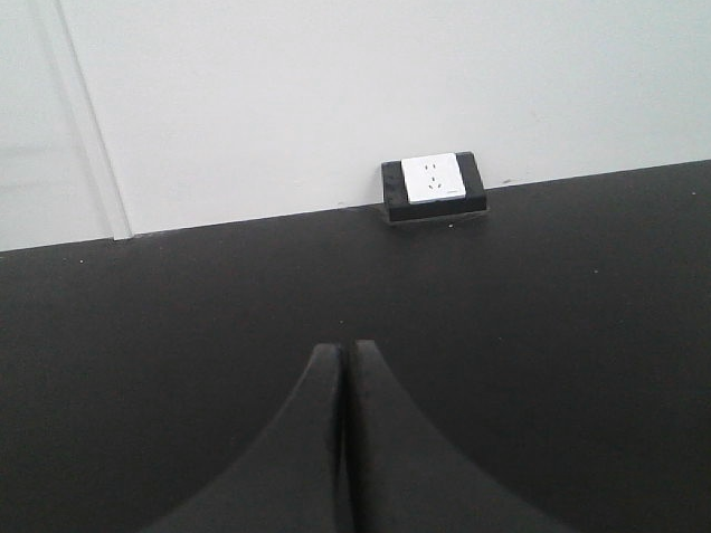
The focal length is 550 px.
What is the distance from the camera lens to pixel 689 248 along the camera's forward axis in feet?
2.137

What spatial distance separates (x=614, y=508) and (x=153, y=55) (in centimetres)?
76.4

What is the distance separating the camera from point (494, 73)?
0.814 metres

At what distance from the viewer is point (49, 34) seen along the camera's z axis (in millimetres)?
753

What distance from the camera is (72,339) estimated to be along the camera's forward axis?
0.633 m

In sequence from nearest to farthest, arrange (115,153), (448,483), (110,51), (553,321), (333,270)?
(448,483) → (553,321) → (333,270) → (110,51) → (115,153)

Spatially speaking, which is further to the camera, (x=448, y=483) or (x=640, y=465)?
(x=640, y=465)

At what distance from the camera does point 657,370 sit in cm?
47.9

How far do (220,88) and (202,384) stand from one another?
0.468 meters

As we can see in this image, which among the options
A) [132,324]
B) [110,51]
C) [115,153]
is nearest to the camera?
[132,324]

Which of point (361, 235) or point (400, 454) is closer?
point (400, 454)

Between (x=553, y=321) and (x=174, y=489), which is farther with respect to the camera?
(x=553, y=321)

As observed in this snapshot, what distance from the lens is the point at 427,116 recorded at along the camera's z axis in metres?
0.839

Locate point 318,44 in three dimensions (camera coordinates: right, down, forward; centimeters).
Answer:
(-5.4, -32.0, 78.4)

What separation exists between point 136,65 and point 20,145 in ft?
0.732

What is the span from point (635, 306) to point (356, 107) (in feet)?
1.557

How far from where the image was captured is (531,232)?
2.413 ft

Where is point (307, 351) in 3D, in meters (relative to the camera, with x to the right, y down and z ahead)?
(-0.048, 0.085, 0.560)

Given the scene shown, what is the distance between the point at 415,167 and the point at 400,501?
808 millimetres

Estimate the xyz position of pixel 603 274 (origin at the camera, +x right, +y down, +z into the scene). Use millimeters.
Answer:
(274, 8, 625)

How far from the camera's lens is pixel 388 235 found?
0.786 metres

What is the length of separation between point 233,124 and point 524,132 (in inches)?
17.66

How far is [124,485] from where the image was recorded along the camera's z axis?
43.1 cm
